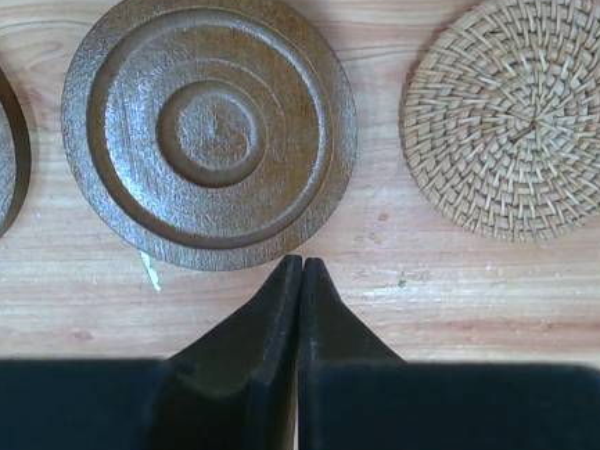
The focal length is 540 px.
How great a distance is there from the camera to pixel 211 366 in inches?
3.04

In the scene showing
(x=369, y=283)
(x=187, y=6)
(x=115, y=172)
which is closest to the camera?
(x=187, y=6)

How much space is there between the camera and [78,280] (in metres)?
0.234

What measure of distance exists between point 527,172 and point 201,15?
0.137 metres

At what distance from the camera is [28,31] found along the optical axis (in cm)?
20.0

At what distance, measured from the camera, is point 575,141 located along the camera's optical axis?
0.203 meters

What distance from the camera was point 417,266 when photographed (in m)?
0.228

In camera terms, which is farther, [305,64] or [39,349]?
[39,349]

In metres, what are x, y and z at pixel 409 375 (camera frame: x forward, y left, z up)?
(0.033, -0.007, -0.009)

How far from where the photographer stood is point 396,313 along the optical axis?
235mm

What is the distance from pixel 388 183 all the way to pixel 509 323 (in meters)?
0.085

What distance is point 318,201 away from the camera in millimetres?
208

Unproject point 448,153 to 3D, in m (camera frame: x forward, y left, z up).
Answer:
(0.204, -0.057, 0.028)

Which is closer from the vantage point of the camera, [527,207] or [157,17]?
[157,17]

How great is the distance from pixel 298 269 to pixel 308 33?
9.4cm

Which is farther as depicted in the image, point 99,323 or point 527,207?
point 99,323

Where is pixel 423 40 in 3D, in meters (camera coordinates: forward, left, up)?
(0.197, -0.046, 0.069)

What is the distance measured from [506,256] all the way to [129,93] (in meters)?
0.164

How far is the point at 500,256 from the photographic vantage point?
22.5cm

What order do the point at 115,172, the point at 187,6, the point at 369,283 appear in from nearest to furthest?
1. the point at 187,6
2. the point at 115,172
3. the point at 369,283

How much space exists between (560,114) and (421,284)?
0.088 meters

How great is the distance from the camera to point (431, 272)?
0.228m
